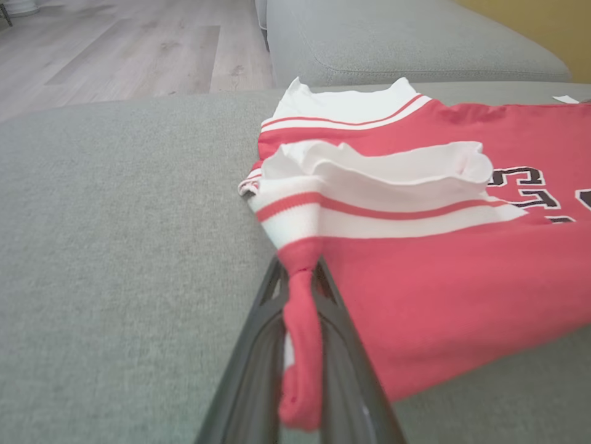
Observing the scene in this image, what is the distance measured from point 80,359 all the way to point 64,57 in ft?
6.50

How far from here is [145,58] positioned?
150.3cm

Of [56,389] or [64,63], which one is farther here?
[64,63]

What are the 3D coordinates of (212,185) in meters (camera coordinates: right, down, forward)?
(-0.058, -0.025, 0.211)

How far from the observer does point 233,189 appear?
0.21 m

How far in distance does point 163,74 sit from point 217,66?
0.25 metres

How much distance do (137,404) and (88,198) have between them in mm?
147

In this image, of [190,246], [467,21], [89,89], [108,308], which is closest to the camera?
[108,308]

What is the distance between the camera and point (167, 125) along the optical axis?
281mm

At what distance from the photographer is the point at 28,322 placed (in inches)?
5.56

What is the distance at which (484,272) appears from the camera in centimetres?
12.6

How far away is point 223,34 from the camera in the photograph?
71.82 inches

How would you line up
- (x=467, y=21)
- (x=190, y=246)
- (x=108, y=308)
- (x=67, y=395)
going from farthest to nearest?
1. (x=467, y=21)
2. (x=190, y=246)
3. (x=108, y=308)
4. (x=67, y=395)

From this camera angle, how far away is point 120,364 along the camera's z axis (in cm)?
12.9

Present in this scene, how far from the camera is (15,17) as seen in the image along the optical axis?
7.128ft

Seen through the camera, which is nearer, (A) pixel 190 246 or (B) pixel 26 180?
(A) pixel 190 246

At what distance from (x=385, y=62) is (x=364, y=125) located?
34.6 centimetres

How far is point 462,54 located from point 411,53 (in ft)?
0.33

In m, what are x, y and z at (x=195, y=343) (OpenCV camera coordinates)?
(-0.046, 0.056, 0.136)

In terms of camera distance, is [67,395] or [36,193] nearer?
[67,395]

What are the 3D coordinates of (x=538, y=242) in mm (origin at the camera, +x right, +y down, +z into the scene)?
(117, 10, 141)

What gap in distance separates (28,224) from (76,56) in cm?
184.7

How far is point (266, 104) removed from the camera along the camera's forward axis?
0.32 m
